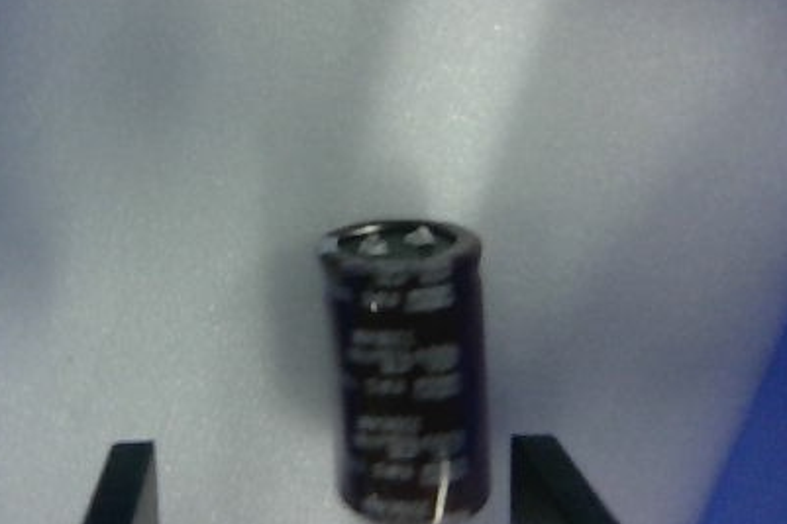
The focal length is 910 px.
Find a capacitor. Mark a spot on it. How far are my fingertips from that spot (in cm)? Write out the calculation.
Where the fingertips would meet: at (332, 482), depth ≈ 16.0 cm
Capacitor: at (401, 275), depth ≈ 16.8 cm
Ahead = object depth - fingertip depth = 16.8 - 16.0 = 0.8 cm
Right of the fingertips ≈ 1.3 cm
Down from the fingertips ≈ -3.5 cm
Straight-line distance = sqrt(ahead^2 + right^2 + down^2) = sqrt(0.8^2 + 1.3^2 + (-3.5)^2) = 3.8 cm
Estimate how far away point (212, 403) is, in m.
0.22
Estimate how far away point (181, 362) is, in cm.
21.4
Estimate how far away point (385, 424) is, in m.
0.17
